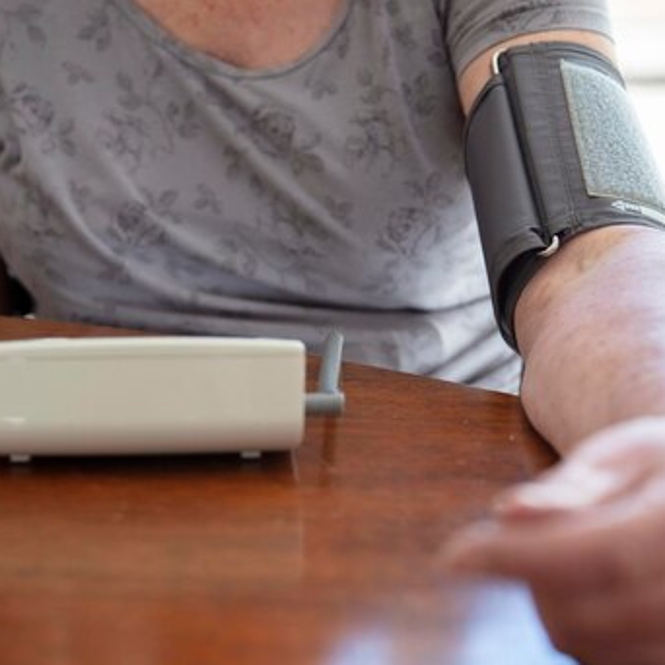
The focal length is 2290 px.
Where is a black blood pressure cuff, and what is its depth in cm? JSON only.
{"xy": [555, 164], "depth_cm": 111.6}
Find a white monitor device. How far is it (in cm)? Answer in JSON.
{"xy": [133, 395], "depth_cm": 91.0}
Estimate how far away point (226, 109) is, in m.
1.419
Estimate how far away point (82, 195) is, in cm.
145.2
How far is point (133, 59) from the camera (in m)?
1.445
